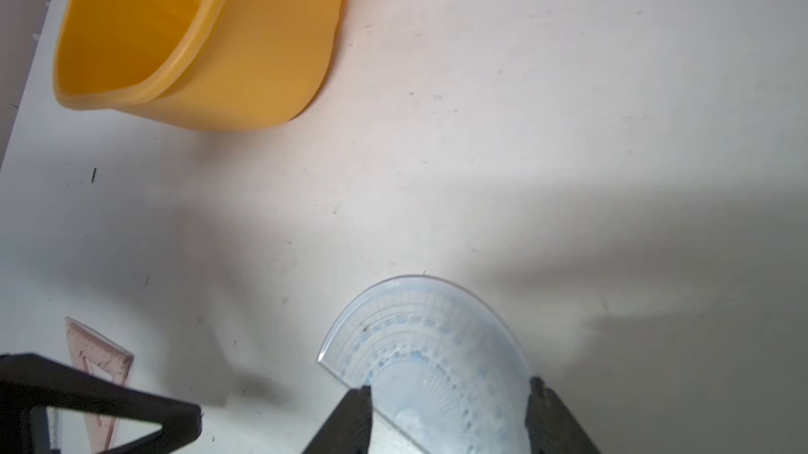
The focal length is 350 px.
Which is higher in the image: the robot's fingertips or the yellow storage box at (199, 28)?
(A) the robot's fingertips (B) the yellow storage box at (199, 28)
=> B
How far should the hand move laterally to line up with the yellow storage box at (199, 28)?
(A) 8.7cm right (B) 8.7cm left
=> B
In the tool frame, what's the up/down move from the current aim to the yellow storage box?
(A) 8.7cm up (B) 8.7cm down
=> A
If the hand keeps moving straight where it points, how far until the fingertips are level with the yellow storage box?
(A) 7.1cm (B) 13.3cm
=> A
